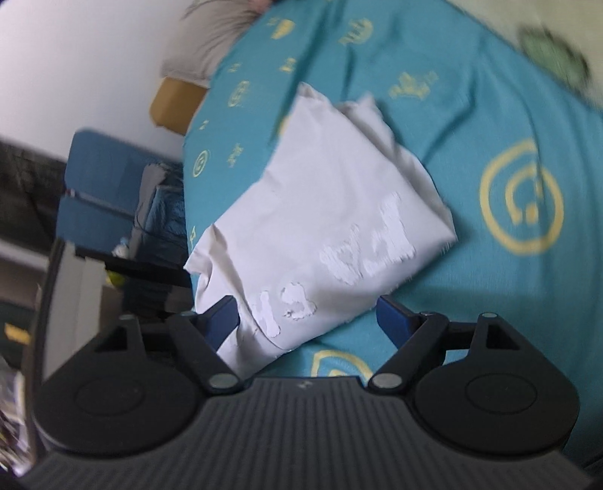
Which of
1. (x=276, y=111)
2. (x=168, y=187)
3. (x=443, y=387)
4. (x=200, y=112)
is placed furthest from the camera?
(x=168, y=187)

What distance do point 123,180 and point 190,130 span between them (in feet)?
2.170

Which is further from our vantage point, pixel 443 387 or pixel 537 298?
pixel 537 298

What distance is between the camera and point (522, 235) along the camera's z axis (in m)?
0.134

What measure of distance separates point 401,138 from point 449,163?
0.171 feet

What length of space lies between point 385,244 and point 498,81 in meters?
0.167

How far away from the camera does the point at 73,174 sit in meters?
1.041

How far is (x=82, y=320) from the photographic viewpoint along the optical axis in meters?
0.569

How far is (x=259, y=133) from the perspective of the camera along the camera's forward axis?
0.419 m

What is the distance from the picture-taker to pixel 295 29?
0.484 m

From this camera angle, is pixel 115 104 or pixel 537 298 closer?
pixel 537 298

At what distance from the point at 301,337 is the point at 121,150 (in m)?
1.380

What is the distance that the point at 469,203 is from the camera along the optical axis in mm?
166

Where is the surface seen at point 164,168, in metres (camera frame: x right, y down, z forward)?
(-0.608, -0.293, 1.065)

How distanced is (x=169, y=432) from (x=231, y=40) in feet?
3.496

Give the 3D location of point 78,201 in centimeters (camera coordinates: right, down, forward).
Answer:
(-122.2, -19.4, 112.8)

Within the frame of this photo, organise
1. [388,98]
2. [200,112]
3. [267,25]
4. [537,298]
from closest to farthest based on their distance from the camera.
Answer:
[537,298]
[388,98]
[267,25]
[200,112]

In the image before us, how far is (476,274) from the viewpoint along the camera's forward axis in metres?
0.151

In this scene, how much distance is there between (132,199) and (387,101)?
144.7 cm

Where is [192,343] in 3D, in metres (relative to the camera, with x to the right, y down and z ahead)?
(-0.033, 0.031, 0.073)

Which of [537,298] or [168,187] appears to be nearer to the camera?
[537,298]

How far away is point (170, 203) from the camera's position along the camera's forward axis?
1023 mm

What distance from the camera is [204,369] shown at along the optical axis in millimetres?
60
